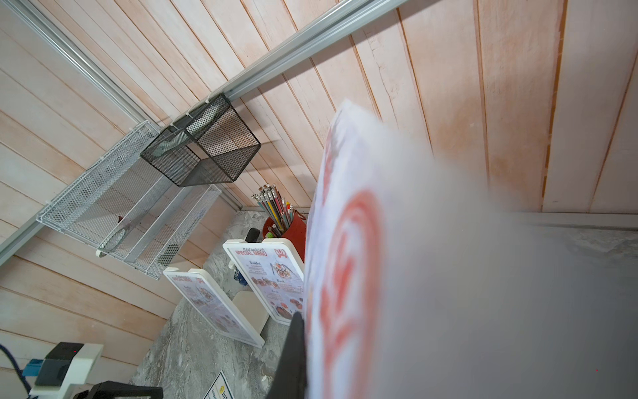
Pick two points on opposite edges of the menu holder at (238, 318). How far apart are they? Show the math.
Physical size ~ 22.9 cm
Edges: (172, 283), (263, 326)
Size in the image = sqrt((263 - 172)**2 + (326 - 283)**2) = 101 px
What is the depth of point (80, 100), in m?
0.638
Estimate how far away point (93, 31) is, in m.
0.543
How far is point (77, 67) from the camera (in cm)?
62.6
